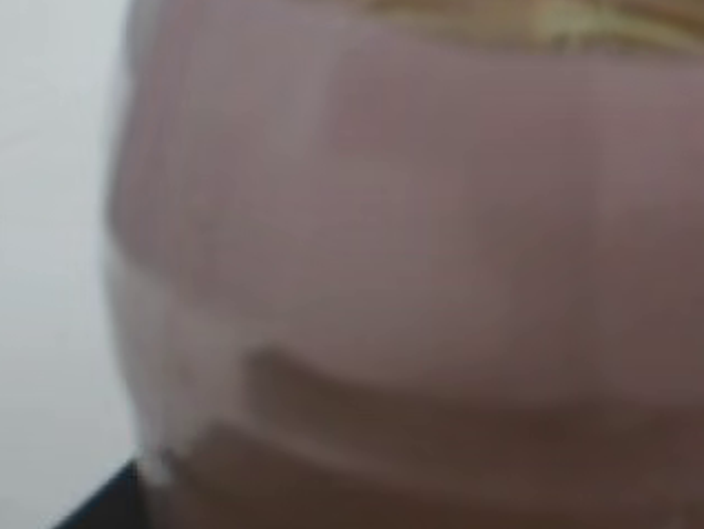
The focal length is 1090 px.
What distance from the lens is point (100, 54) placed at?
1.285 ft

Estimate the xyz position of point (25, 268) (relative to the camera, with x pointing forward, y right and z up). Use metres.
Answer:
(0.287, -0.080, 0.000)

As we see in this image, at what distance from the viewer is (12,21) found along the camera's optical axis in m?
0.416

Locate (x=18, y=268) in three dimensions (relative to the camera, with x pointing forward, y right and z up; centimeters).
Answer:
(28.7, -8.2, 0.0)

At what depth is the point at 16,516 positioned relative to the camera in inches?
8.67

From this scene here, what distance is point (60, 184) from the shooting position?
31.9cm

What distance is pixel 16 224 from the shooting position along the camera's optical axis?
303 mm

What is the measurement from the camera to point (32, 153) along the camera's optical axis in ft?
1.094

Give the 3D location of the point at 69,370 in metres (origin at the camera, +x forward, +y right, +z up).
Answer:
(0.254, -0.061, -0.022)

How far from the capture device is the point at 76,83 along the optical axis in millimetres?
372

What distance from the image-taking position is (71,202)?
311 millimetres

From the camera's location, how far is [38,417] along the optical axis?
24.2cm
